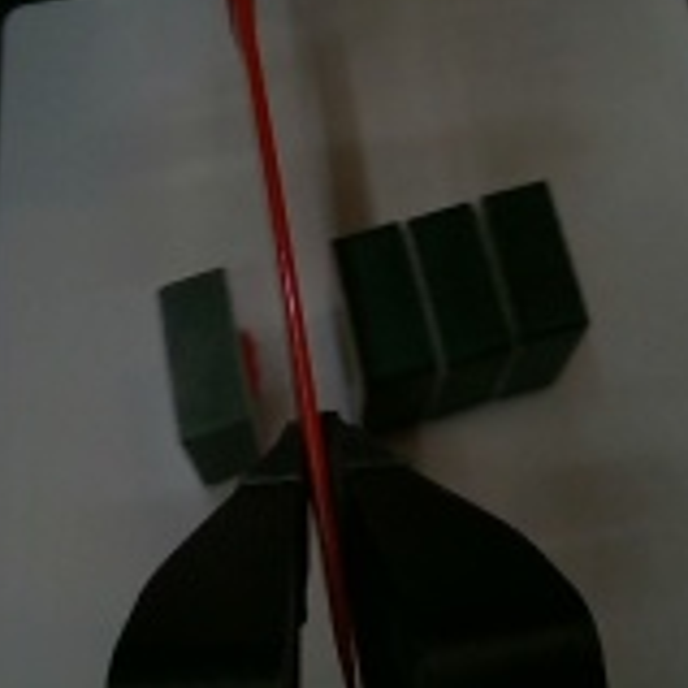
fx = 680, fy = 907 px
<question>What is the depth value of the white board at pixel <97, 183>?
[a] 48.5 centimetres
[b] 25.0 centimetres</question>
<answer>[b] 25.0 centimetres</answer>
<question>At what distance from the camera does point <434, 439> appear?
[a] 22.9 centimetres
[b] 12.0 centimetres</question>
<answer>[a] 22.9 centimetres</answer>
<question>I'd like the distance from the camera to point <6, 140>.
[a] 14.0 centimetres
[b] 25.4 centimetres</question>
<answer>[b] 25.4 centimetres</answer>
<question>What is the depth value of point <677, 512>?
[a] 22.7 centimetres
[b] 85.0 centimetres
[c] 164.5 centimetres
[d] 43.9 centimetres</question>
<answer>[a] 22.7 centimetres</answer>
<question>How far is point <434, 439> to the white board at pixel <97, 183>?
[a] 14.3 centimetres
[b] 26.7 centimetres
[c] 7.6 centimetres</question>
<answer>[a] 14.3 centimetres</answer>
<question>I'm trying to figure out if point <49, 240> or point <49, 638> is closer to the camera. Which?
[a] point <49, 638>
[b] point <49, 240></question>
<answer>[a] point <49, 638></answer>
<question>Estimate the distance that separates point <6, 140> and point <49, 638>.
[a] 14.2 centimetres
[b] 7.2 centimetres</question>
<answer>[a] 14.2 centimetres</answer>
